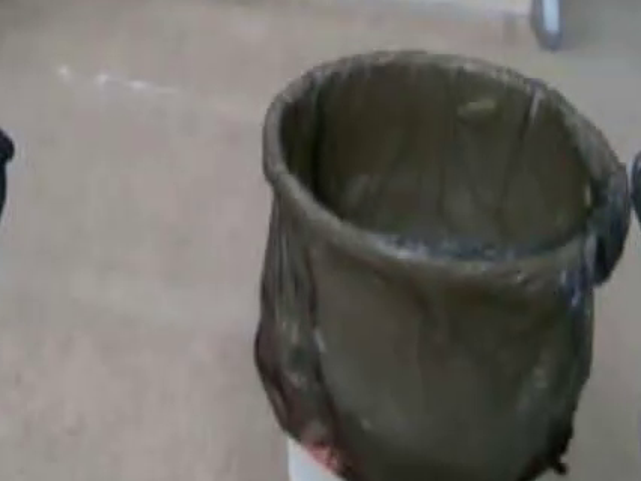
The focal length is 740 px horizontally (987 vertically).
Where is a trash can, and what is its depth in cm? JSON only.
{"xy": [431, 323], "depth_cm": 45.5}
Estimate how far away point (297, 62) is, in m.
1.304
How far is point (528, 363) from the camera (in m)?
0.475
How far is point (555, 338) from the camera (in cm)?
47.7
